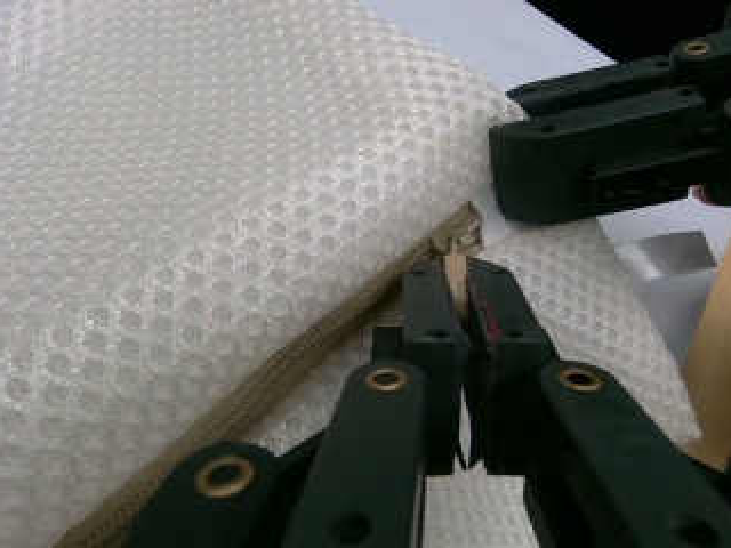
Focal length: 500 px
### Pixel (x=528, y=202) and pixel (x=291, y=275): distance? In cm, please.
6.1 centimeters

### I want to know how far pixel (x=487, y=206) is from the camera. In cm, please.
12.2 centimeters

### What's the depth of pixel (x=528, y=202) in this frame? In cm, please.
12.2 centimeters

